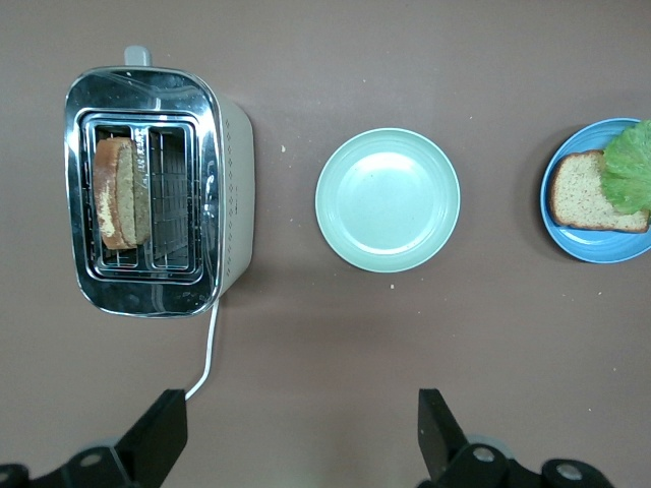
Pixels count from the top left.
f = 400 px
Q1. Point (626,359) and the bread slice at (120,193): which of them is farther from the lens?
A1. Point (626,359) is the more distant one.

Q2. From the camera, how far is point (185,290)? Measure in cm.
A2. Around 40.4cm.

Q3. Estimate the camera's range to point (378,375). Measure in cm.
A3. Point (378,375) sits about 61.5cm away.

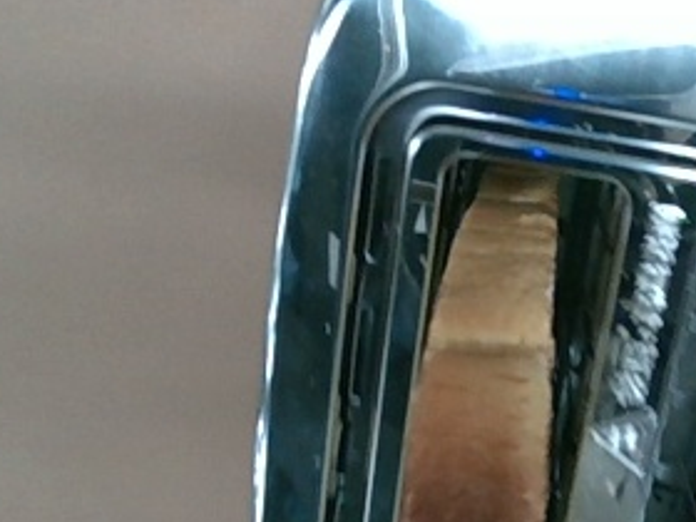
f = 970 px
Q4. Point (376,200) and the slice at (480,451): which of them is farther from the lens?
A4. Point (376,200) is the more distant one.

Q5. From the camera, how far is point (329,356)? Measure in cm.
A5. Around 20.1cm.

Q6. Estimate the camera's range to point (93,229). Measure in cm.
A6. Point (93,229) sits about 40.7cm away.

